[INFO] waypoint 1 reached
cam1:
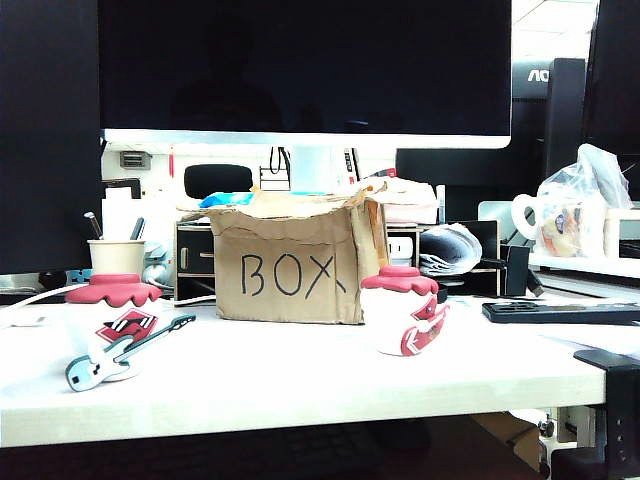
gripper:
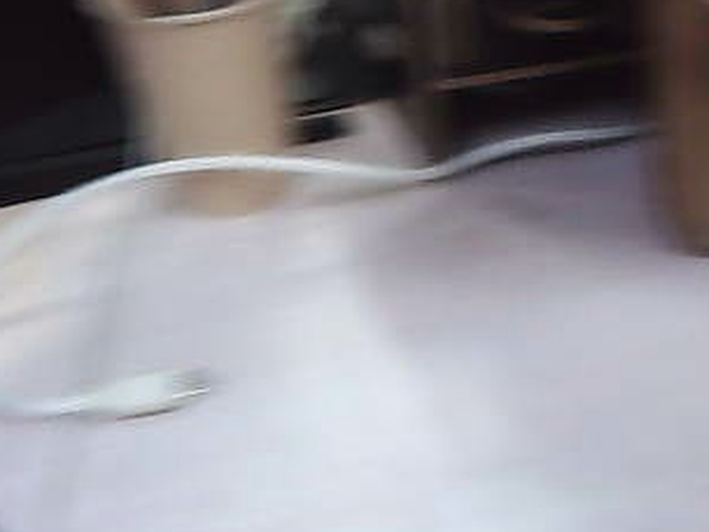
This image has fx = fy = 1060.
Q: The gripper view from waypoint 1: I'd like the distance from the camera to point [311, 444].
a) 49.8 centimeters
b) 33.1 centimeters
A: b
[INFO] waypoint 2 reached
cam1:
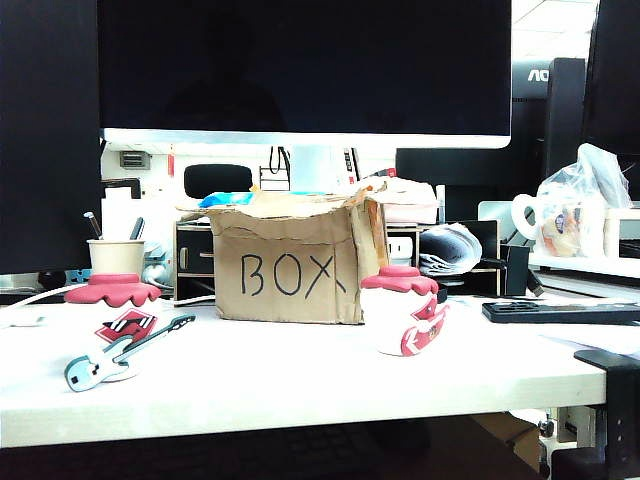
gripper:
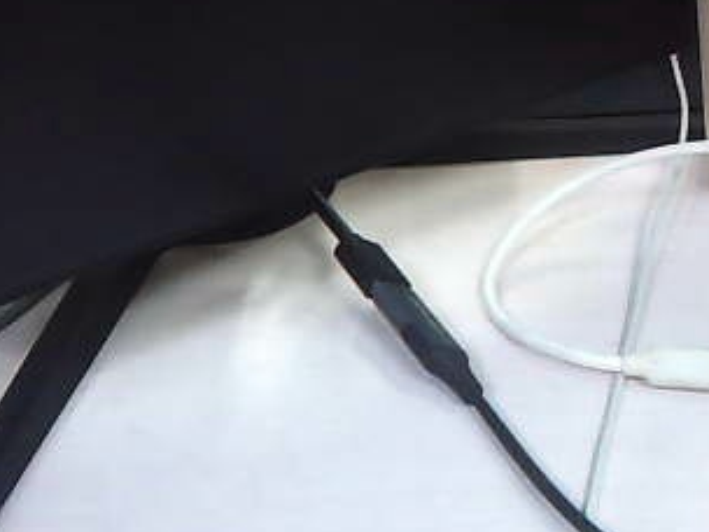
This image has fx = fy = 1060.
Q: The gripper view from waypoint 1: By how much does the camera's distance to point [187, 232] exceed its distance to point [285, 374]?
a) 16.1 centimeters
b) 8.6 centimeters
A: b
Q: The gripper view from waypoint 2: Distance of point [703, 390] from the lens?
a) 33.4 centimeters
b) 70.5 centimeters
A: a
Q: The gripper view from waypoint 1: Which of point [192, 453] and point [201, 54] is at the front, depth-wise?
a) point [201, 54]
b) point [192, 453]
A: b
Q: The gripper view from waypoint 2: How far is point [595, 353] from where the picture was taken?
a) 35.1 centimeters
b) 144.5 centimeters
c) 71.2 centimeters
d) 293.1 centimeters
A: a
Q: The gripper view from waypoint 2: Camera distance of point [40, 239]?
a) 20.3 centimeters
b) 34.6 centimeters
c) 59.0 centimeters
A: b
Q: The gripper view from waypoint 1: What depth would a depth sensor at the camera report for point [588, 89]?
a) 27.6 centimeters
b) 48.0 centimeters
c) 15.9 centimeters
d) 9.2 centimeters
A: b
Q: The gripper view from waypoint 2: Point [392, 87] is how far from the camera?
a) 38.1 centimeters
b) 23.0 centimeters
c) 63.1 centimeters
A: a
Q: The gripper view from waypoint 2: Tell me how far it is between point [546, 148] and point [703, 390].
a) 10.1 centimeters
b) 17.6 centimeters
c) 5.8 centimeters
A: b
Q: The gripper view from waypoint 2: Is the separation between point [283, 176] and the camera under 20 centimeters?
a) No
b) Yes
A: a
